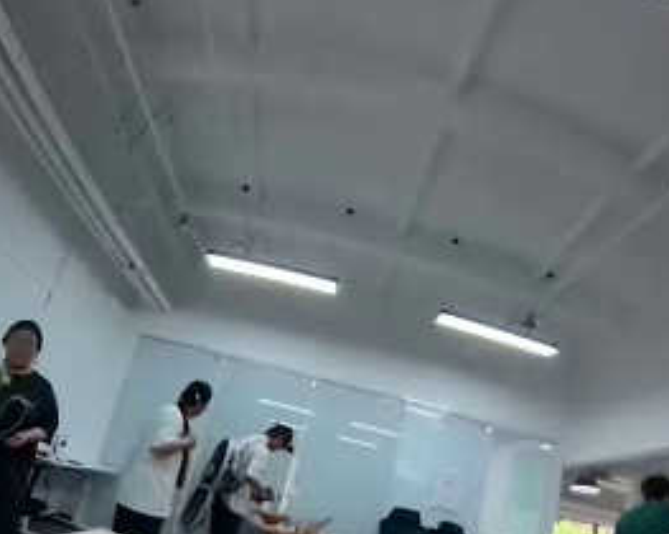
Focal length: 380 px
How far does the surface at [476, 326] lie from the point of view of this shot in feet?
About 10.9 feet.
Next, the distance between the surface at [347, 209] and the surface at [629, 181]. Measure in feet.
About 8.0 feet.
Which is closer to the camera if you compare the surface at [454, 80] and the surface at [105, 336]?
The surface at [454, 80].
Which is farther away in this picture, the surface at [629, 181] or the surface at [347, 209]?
The surface at [347, 209].
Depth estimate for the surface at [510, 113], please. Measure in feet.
About 9.0 feet.
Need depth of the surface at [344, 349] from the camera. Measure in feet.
About 14.3 feet.
